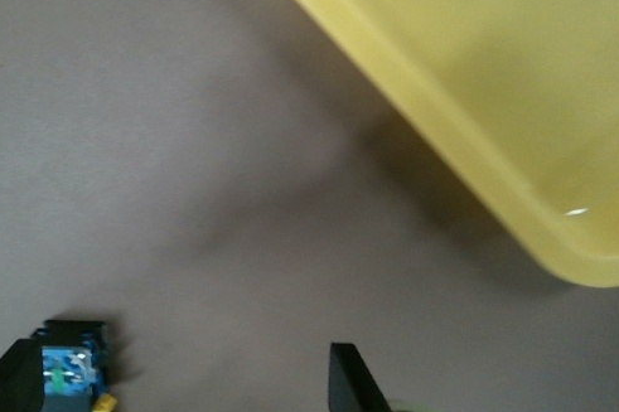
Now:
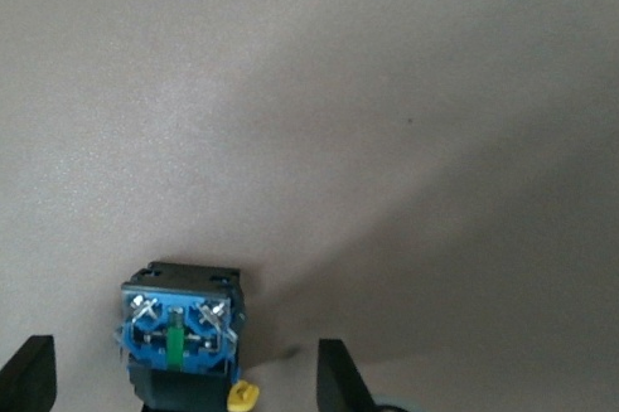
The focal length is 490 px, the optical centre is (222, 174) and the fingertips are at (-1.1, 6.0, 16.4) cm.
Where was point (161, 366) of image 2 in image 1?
[50, 392]
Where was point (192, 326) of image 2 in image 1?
[67, 367]
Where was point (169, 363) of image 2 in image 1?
[55, 390]
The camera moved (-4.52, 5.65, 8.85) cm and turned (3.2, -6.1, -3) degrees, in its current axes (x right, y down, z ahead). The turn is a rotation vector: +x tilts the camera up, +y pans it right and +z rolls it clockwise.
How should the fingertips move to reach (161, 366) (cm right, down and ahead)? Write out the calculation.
In image 1: (50, 392)
Lens distortion: small
With the camera's turn undone = (50, 392) rotated by (-3.2, 6.1, 3) degrees = (91, 410)
Shift in x = 91 - 161 = -70 px
Pixels from centre = 91 - 222 = -131 px
Depth = (focal length * move right - pixels from centre * move ahead) / shift = (490 * (-4.52) - (-131) * 8.85) / (-70) = (-2214.8 - (-1159.35)) / (-70) = -1055.45 / (-70) = 15.1 cm
Right of the camera = (x - centre x) * depth / focal length = (161 - 222) * 15.1 / 490 = -1.9 cm
Down from the camera = (y - centre y) * depth / focal length = (366 - 174) * 15.1 / 490 = 5.9 cm
From the fingertips = (right, down, depth) - fingertips = (-1.9, 5.9, 15.1) - (-1.1, 6.0, 16.4) = (-0.8, -0.1, -1.3) cm
Between the fingers? yes
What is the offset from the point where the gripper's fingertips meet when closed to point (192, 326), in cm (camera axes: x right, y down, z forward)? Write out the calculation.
In image 1: (67, 367)
Lens distortion: small
With the camera's turn undone = (67, 367) rotated by (-3.2, 6.1, 3) degrees = (109, 386)
Shift in x = 109 - 192 = -83 px
Pixels from centre = 109 - 222 = -113 px
Depth = (focal length * move right - pixels from centre * move ahead) / shift = (490 * (-4.52) - (-113) * 8.85) / (-83) = (-2214.8 - (-1000.05)) / (-83) = -1214.75 / (-83) = 14.6 cm
Right of the camera = (x - centre x) * depth / focal length = (192 - 222) * 14.6 / 490 = -0.9 cm
Down from the camera = (y - centre y) * depth / focal length = (326 - 174) * 14.6 / 490 = 4.5 cm
From the fingertips = (right, down, depth) - fingertips = (-0.9, 4.5, 14.6) - (-1.1, 6.0, 16.4) = (0.2, -1.5, -1.8) cm
Between the fingers? maybe
